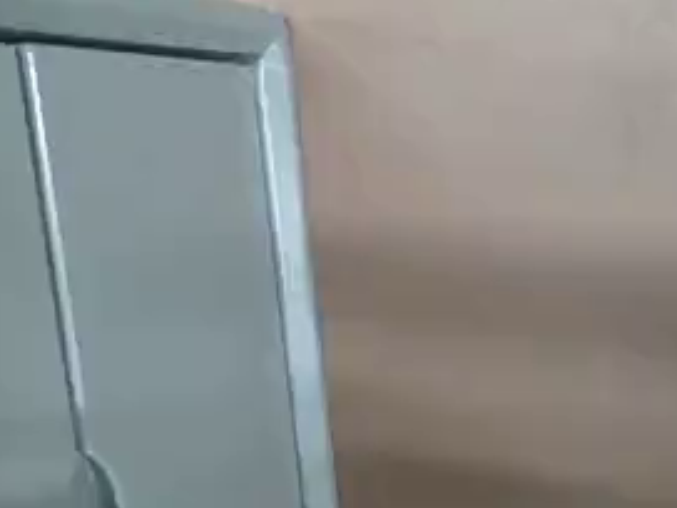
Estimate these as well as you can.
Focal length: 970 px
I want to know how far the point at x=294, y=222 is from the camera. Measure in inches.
Approximately 14.4 in
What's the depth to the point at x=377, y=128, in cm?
Approximately 36.4 cm
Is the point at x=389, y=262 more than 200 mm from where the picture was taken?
Yep
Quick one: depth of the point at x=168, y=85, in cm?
Approximately 29.0 cm
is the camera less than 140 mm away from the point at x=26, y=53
Nope
